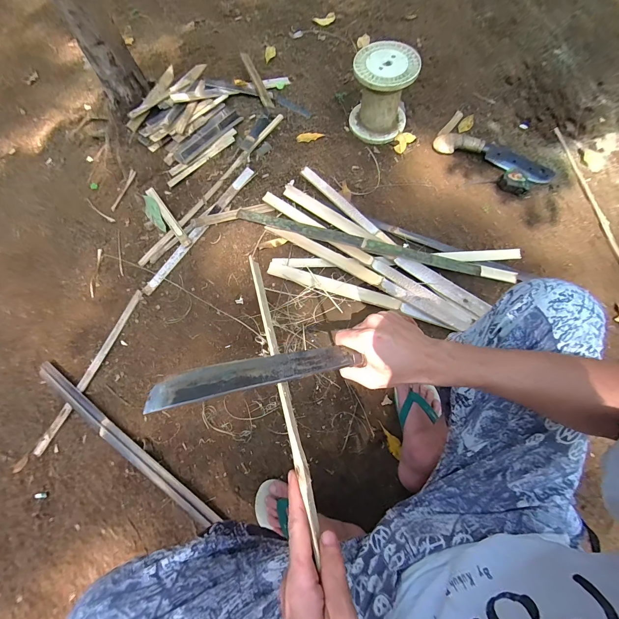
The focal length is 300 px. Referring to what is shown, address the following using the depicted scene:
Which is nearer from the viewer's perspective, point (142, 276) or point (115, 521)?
point (115, 521)

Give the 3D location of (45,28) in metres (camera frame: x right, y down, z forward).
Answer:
(-1.336, -1.423, 1.530)

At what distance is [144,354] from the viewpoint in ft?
2.73

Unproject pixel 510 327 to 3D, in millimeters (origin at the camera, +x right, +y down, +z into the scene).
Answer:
(282, 26, 425)

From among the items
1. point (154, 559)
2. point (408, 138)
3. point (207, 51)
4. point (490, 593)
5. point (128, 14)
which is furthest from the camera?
point (128, 14)

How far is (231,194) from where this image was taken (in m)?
0.93

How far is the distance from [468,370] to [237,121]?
1068 millimetres

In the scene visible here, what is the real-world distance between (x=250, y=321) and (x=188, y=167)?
1.790 feet

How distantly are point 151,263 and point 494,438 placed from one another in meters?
0.93

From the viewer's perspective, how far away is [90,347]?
859 millimetres

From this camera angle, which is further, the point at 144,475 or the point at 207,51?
the point at 207,51

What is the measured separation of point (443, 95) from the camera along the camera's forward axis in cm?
116.2

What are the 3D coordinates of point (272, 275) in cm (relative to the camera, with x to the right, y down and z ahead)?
(-10.7, -10.0, 88.1)

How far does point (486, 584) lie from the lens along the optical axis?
32.7 cm

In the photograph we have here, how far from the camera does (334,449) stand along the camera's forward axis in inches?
28.08

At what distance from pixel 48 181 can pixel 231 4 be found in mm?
1258

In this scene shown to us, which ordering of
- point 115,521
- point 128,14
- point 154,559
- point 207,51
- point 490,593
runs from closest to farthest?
point 490,593 → point 154,559 → point 115,521 → point 207,51 → point 128,14

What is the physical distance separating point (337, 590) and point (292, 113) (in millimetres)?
1278

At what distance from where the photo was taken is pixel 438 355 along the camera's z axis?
350 millimetres

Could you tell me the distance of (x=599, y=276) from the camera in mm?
831

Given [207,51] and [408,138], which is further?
[207,51]

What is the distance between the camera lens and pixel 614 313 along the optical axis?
0.80m

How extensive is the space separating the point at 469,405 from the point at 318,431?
380mm
